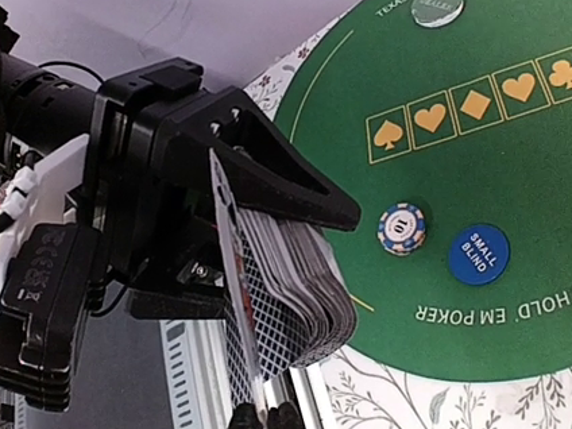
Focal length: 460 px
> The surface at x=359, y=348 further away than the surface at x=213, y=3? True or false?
false
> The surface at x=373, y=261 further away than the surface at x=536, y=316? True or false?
true
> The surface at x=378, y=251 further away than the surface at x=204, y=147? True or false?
true
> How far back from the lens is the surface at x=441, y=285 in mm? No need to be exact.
approximately 343 mm
